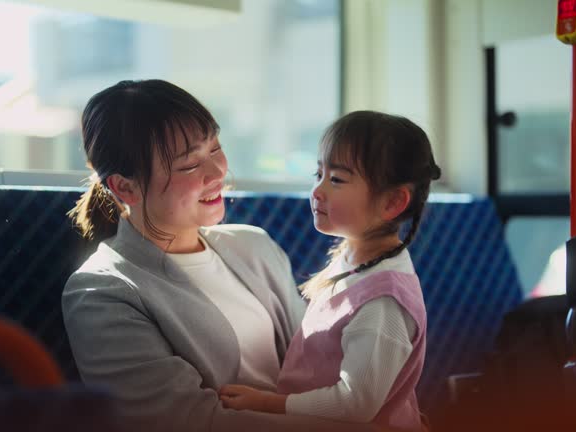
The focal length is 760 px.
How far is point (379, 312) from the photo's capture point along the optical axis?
1.19 meters

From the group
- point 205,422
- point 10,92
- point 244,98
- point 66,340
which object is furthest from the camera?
point 244,98

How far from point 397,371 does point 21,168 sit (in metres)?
1.20

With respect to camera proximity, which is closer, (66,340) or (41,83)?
(66,340)

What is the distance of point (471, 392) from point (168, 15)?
134 cm

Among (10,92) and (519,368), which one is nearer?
(519,368)

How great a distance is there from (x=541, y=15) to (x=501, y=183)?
59 centimetres

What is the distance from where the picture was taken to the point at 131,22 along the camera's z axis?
91.1 inches

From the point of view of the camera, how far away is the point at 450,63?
106 inches

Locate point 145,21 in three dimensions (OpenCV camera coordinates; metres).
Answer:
(-0.42, -0.58, 2.28)

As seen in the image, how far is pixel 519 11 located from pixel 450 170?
0.60 meters

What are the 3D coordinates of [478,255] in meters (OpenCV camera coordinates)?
(0.60, 0.12, 2.35)

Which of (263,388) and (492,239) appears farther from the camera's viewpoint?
(492,239)

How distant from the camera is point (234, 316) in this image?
4.66 feet

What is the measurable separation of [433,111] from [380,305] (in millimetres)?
1637

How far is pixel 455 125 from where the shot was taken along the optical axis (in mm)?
2703

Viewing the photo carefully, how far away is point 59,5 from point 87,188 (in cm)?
65

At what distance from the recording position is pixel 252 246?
1582mm

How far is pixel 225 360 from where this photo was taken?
135 cm

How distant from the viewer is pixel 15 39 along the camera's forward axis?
206cm

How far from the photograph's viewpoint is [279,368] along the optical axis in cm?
148

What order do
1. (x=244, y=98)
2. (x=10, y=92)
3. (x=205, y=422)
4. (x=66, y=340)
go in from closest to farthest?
(x=205, y=422) < (x=66, y=340) < (x=10, y=92) < (x=244, y=98)

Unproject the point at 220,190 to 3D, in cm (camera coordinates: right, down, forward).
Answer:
(-12, -5, 140)
